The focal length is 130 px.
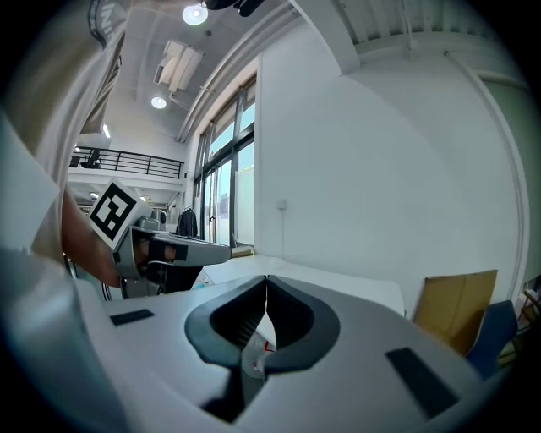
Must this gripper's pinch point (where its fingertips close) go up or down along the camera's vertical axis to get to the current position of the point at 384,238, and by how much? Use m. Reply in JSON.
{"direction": "down", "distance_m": 0.091}

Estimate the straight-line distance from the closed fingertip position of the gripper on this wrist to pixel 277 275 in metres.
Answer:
0.729

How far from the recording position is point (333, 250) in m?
0.819

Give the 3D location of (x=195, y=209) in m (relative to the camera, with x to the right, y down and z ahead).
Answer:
(-2.408, -0.152, 3.812)

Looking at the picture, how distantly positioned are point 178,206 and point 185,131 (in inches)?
120.93

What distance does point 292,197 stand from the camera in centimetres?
107.8

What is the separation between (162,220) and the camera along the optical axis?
0.525ft

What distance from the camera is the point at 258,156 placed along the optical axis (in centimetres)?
138.0

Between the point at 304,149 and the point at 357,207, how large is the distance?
0.634 m

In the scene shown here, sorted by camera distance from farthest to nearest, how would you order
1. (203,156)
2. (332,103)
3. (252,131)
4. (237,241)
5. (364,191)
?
(203,156) > (237,241) > (252,131) > (332,103) > (364,191)

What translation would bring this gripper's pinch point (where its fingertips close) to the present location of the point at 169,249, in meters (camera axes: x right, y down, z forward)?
(-0.104, -0.014, 0.011)

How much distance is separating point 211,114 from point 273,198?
4109 millimetres

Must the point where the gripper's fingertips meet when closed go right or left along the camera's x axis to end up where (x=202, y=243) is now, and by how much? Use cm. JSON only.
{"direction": "left", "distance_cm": 7.5}

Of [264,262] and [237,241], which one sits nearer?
[264,262]

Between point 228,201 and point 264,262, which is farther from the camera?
point 228,201

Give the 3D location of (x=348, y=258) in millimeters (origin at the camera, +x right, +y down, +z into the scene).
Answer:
(523, 295, 742)

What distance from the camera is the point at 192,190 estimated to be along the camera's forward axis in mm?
4009

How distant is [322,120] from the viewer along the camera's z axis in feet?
2.859

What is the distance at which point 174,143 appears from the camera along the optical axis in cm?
431.9

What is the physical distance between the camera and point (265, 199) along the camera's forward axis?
1290 mm

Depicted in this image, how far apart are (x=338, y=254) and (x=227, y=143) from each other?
2745 millimetres

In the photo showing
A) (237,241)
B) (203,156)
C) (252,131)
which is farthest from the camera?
(203,156)

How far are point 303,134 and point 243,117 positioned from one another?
203.6cm

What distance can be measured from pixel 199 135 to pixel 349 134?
527.5 centimetres

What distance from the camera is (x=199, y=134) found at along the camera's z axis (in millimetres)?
4071

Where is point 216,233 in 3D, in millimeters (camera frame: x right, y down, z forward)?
(-1181, 444, 2711)

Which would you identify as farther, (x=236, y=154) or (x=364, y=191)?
(x=236, y=154)
